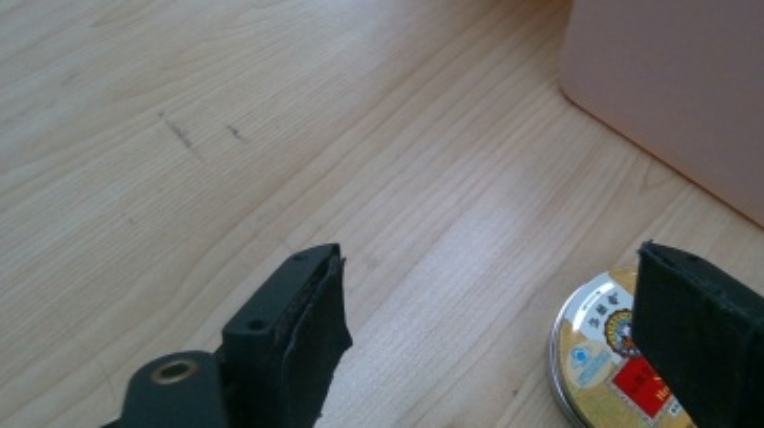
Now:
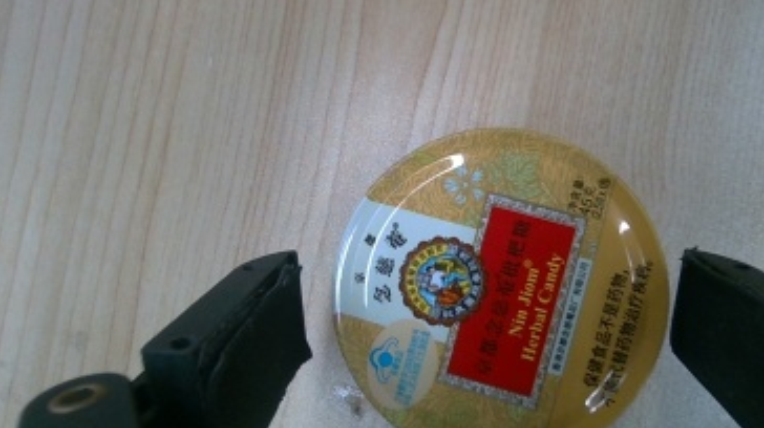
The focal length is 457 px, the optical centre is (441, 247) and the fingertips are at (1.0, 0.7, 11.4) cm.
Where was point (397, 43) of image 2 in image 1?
[627, 215]
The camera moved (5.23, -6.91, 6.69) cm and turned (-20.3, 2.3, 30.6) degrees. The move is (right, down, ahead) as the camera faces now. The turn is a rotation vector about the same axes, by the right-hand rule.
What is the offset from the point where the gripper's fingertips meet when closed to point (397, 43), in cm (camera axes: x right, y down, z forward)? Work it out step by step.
In image 1: (627, 215)
Lens distortion: small
With the camera's turn undone = (627, 215) rotated by (20.3, -2.3, -30.6) degrees = (537, -51)
Parallax in x = 537 − 397 = 140 px
Pixels from centre = 537 − 441 = 96 px
Depth = (focal length × move right − pixels from centre × move ahead) ÷ parallax = (457 × 5.23 − 96 × 6.69) ÷ 140 = (2390.11 − 642.24) ÷ 140 = 1747.87 ÷ 140 = 12.5 cm
Right of the camera = (x − centre x) × depth ÷ focal length = (397 − 441) × 12.5 ÷ 457 = -1.2 cm
Down from the camera = (y − centre y) × depth ÷ focal length = (43 − 247) × 12.5 ÷ 457 = -5.6 cm
From the fingertips = (right, down, depth) − fingertips = (-1.2, -5.6, 12.5) − (1.0, 0.7, 11.4) = (-2.2, -6.3, 1.1) cm
Would the fingertips close on that exact spot? no
